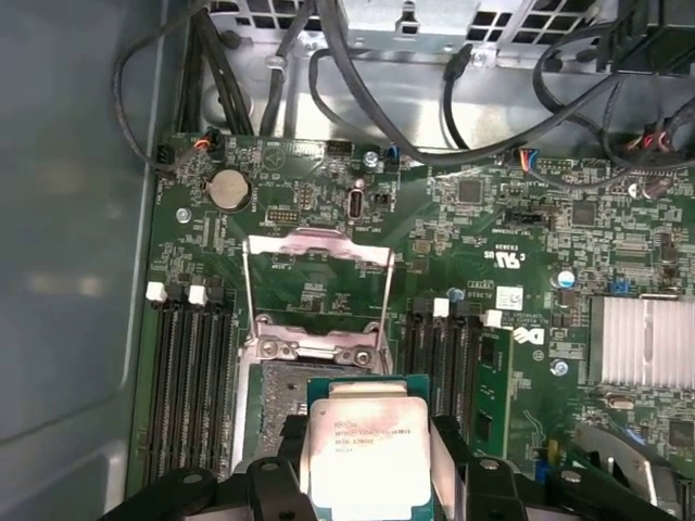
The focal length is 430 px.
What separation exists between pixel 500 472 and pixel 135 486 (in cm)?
18.8

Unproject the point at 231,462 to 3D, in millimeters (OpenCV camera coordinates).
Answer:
(-56, 98, 212)

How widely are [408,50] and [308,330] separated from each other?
0.133 metres

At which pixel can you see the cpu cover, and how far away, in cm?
(317, 238), 21.7 cm

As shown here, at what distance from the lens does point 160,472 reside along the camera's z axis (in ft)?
0.695

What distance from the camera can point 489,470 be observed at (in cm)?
10.7

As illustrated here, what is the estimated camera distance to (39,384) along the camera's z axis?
0.154 meters

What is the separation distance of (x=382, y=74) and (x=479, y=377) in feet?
0.554

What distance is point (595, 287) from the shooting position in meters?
0.215

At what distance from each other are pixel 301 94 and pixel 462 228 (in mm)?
116

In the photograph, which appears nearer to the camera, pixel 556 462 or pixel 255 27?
pixel 556 462

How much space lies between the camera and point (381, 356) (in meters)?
0.211

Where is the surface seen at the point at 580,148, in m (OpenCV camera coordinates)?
(0.128, -0.064, 0.232)

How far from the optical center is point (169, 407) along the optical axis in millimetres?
214

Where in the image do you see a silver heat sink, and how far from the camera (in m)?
(646, 342), 0.201 m

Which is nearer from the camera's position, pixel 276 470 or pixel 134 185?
pixel 276 470

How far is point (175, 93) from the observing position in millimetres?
236

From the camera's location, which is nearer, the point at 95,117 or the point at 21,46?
the point at 21,46

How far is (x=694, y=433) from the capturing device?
0.209m
